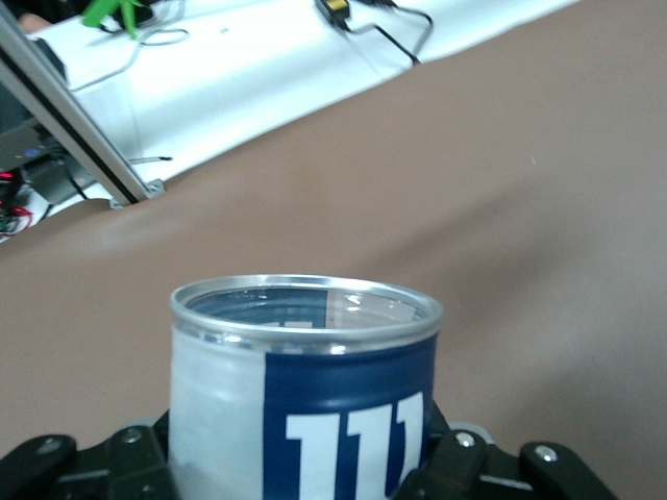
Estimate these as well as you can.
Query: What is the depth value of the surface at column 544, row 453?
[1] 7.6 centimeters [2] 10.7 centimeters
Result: [2] 10.7 centimeters
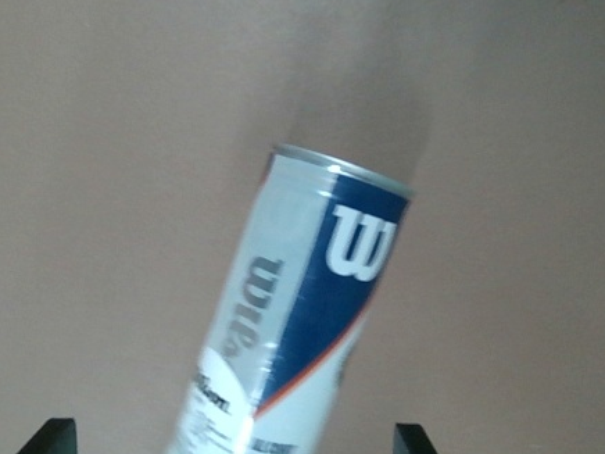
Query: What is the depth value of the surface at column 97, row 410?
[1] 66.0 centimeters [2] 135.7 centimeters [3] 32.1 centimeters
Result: [3] 32.1 centimeters
